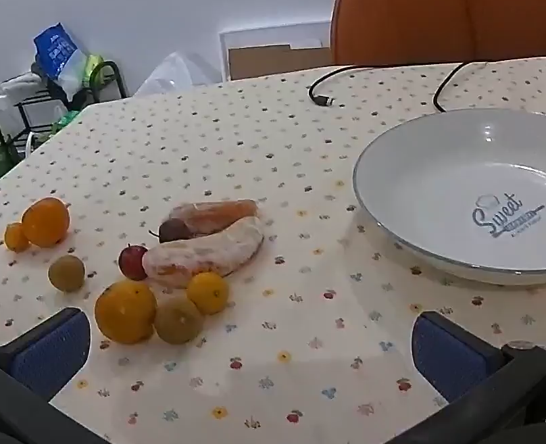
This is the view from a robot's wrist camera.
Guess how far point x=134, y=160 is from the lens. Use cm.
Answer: 51.5
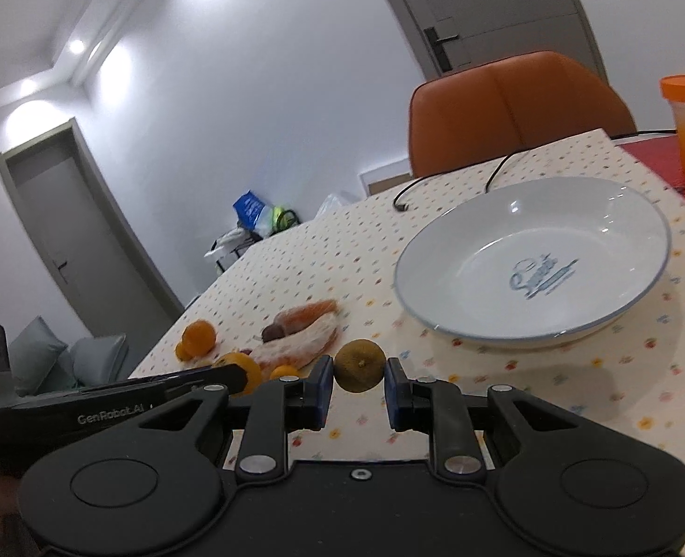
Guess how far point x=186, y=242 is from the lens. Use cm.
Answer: 254.9
